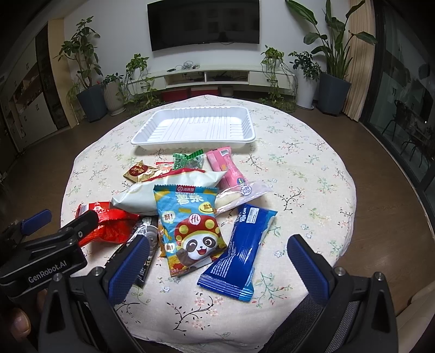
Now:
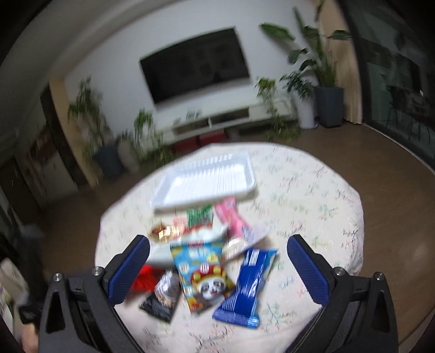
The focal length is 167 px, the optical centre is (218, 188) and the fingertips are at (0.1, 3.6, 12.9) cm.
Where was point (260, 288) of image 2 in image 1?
[256, 253]
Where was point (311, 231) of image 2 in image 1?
[309, 201]
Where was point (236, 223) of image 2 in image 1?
[231, 174]
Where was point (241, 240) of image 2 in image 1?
[236, 193]
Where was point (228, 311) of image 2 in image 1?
[217, 278]
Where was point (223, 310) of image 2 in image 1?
[211, 276]
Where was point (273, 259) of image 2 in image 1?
[270, 222]
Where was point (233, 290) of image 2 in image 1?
[223, 251]
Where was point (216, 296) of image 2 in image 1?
[204, 257]
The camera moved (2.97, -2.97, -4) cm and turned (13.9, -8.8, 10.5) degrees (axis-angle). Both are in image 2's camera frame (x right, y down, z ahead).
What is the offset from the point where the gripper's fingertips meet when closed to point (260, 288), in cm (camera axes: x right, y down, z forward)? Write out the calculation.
Match in image 1: (256, 253)
Lens distortion: too large to triangulate
Depth ≈ 19.4 cm
Right of the camera ≈ 5.8 cm
Down from the camera ≈ 13.7 cm
Offset = (right, down, depth) − fingertips = (5.8, 13.7, 19.4) − (0.1, 3.6, 12.9) = (5.7, 10.1, 6.5) cm
Is that point where the fingertips would close? no
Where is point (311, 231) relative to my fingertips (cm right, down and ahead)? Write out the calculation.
Match in image 1: (309, 201)
Lens distortion: noticeable, but triangulation still works here
Corrected for the turn = (309, 201) rotated by (-13.9, 8.8, -10.5) degrees = (355, 225)
Parallax in x = 355 − 311 = 44 px
Pixels from centre = 355 − 218 = 137 px
Depth = (focal length × move right − pixels from centre × move ahead) / parallax = (167 × 2.97 − 137 × (-4)) / 44 = (495.99 − (-548)) / 44 = 1043.99 / 44 = 23.7 cm
Right of the camera ≈ 15.3 cm
Down from the camera ≈ 7.1 cm
Offset = (right, down, depth) − fingertips = (15.3, 7.1, 23.7) − (0.1, 3.6, 12.9) = (15.2, 3.5, 10.8) cm
Is that point where the fingertips would close? no
